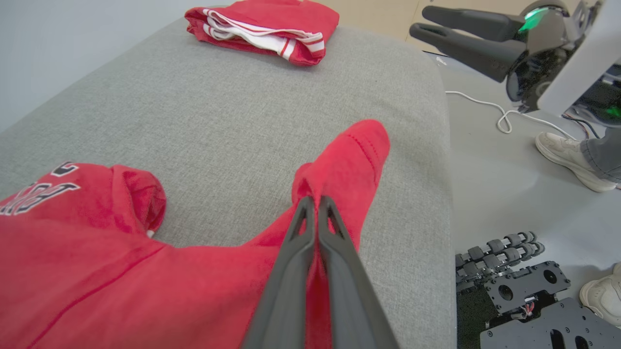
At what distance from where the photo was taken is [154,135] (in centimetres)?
21.4

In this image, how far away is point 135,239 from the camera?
124 mm

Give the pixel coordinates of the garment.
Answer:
(97, 271)

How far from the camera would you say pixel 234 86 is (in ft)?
0.89

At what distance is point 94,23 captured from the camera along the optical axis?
415mm

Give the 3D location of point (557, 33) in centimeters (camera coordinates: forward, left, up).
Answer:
(15.0, -16.8, 10.4)

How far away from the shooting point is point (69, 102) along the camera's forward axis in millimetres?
248

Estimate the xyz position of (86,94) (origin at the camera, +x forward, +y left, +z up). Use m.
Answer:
(0.257, 0.258, 0.104)

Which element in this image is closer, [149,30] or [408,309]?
[408,309]

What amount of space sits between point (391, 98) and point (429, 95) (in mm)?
68

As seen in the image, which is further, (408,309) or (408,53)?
(408,53)

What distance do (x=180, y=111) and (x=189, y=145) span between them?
2.12 inches

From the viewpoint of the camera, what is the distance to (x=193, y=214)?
16.9cm

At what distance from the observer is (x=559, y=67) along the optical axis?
15.0cm

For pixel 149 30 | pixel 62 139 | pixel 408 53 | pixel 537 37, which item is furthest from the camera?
pixel 149 30

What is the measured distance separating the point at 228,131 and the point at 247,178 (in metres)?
0.06

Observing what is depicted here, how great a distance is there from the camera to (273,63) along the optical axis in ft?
1.02

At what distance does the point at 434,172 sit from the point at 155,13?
0.68 meters

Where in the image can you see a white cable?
(505, 117)
